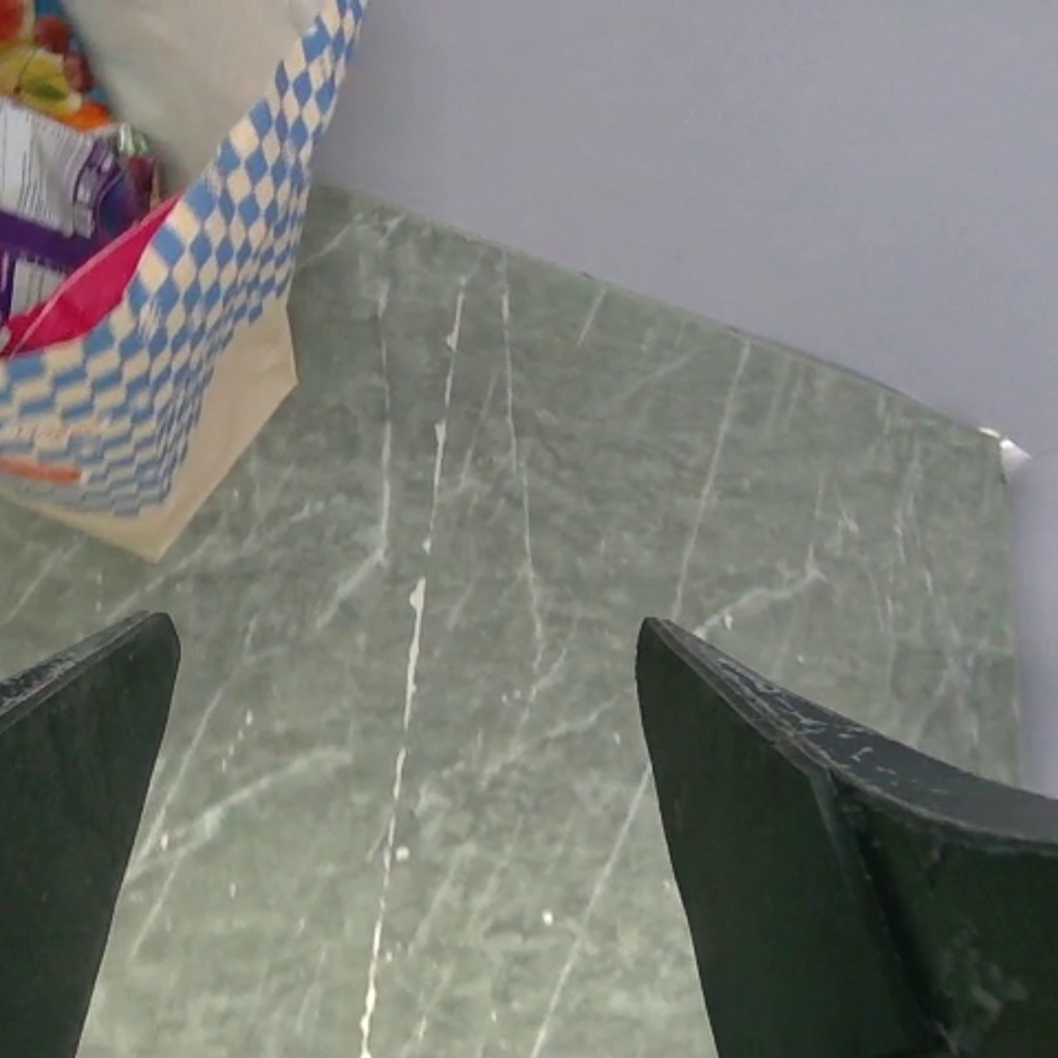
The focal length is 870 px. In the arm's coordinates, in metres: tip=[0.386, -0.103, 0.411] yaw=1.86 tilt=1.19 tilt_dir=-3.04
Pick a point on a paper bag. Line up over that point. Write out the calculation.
Paper bag: at (111, 430)
Going straight down, the gripper lands at: (170, 741)
Gap right in the picture ≈ -0.055 m
Gap up in the picture ≈ 0.103 m
Picture right, in the arm's axes = (cos(yaw), sin(yaw)) = (cos(1.86), sin(1.86)) = (-0.285, 0.958)
Picture up, in the arm's axes = (-sin(yaw), cos(yaw)) = (-0.958, -0.285)
Move = gap right * picture right + gap up * picture up = -0.055 * (-0.285, 0.958) + 0.103 * (-0.958, -0.285) = (-0.083, -0.082) m
Target = tip + move = (0.386, -0.103) + (-0.083, -0.082) = (0.303, -0.185) m
Length of the move = sqrt((-0.083)^2 + (-0.082)^2) = 0.117 m
Lined up already (within 0.02 m)? 0.117 >= 0.02, so no
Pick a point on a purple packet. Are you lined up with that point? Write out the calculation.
Purple packet: at (3, 197)
Going straight down, the gripper lands at: (170, 741)
Gap right in the picture ≈ -0.110 m
Gap up in the picture ≈ 0.223 m
Picture right, in the arm's axes = (cos(yaw), sin(yaw)) = (cos(1.86), sin(1.86)) = (-0.285, 0.958)
Picture up, in the arm's axes = (-sin(yaw), cos(yaw)) = (-0.958, -0.285)
Move = gap right * picture right + gap up * picture up = -0.110 * (-0.285, 0.958) + 0.223 * (-0.958, -0.285) = (-0.182, -0.169) m
Target = tip + move = (0.386, -0.103) + (-0.182, -0.169) = (0.204, -0.272) m
Length of the move = sqrt((-0.182)^2 + (-0.169)^2) = 0.248 m
Lined up (within 0.02 m)? 0.248 >= 0.02, so no
